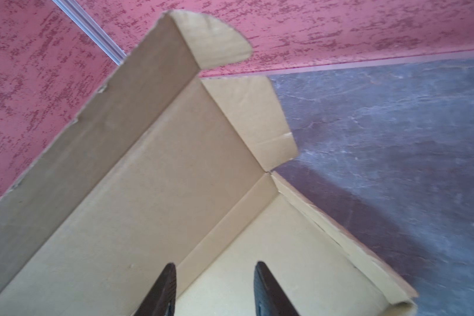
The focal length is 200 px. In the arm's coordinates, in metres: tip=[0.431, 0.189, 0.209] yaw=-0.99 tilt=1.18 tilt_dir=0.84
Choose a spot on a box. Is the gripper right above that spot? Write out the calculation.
Box: pixel (153, 185)
Going straight down, the gripper lands at: (298, 299)
Error right in the picture ≈ -0.069 m
Error up in the picture ≈ 0.074 m
Picture right, in the arm's axes = (cos(yaw), sin(yaw)) = (cos(-0.99), sin(-0.99)) = (0.549, -0.836)
Picture up, in the arm's axes = (-sin(yaw), cos(yaw)) = (0.836, 0.549)
Move = error right * picture right + error up * picture up = -0.069 * (0.549, -0.836) + 0.074 * (0.836, 0.549) = (0.024, 0.098) m
Goal = tip + move = (0.431, 0.189) + (0.024, 0.098) = (0.455, 0.287) m
Distance to move = sqrt(0.024^2 + 0.098^2) = 0.101 m
Lined up (within 0.02 m)? 0.101 >= 0.02, so no
